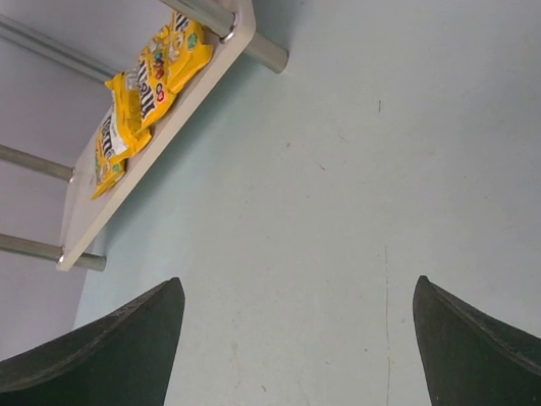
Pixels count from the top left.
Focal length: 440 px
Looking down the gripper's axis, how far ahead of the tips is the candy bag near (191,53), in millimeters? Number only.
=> 314
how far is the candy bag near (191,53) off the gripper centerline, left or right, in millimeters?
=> 101 left
